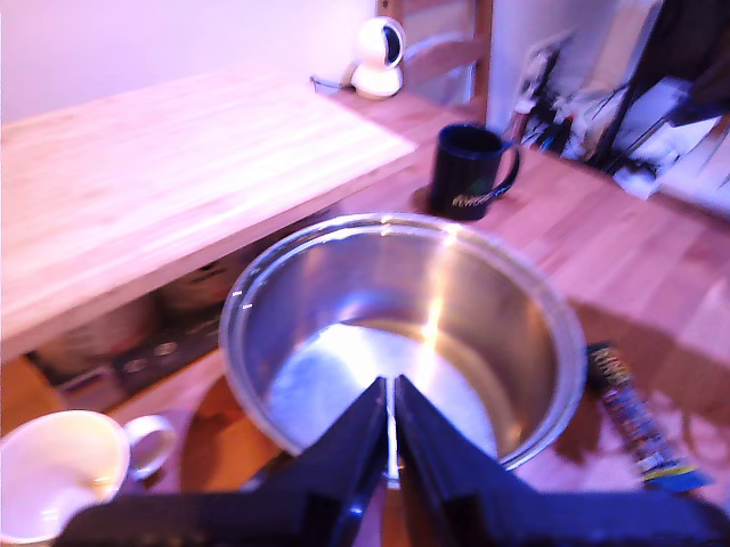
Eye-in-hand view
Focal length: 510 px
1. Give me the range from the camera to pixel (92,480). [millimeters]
323
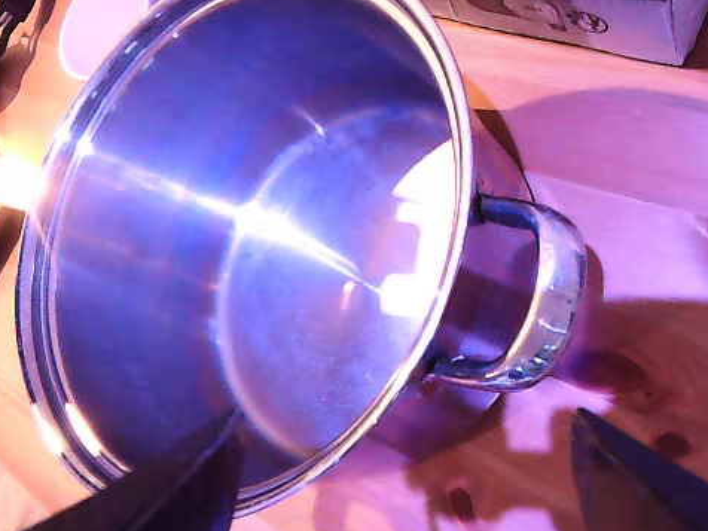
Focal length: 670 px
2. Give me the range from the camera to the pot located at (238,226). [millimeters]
436
